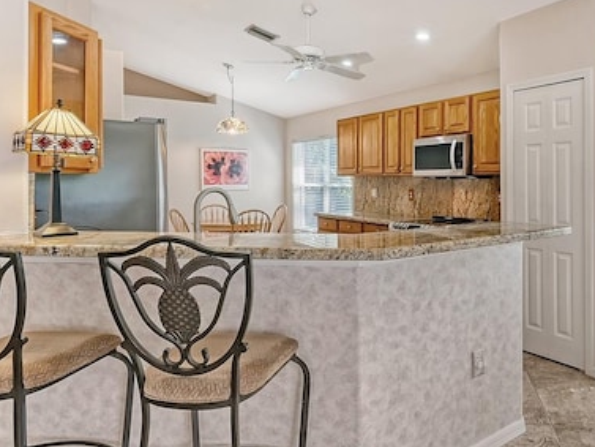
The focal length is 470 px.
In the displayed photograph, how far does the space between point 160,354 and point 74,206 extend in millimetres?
2011

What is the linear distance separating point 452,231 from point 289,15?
2.74m

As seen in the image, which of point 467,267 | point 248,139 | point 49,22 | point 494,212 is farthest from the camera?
point 248,139

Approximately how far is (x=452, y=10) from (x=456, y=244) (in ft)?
7.69

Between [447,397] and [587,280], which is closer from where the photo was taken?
[447,397]

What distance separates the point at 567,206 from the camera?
9.70 feet

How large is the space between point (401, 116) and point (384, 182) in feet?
3.56

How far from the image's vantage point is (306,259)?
171 cm

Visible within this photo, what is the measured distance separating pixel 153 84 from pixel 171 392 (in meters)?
6.36

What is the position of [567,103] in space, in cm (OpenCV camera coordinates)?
(183, -81, 288)

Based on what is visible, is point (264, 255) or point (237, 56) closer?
point (264, 255)

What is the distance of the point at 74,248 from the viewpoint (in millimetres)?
1774

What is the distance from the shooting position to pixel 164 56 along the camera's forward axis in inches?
233

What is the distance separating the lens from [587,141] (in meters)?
2.77

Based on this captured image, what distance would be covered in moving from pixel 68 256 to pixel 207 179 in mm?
5519

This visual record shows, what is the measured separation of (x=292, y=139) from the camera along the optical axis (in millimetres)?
7544

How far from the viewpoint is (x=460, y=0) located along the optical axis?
121 inches

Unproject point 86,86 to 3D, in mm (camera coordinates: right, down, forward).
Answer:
(-1356, -918, 3287)

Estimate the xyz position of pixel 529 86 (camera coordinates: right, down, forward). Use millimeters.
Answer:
(1684, -996, 3111)

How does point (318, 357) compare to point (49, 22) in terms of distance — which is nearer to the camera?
point (318, 357)

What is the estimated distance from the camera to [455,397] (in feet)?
6.71

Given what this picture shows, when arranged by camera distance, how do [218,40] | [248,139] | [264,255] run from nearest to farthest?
[264,255] < [218,40] < [248,139]

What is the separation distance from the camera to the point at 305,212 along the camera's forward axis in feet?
24.6
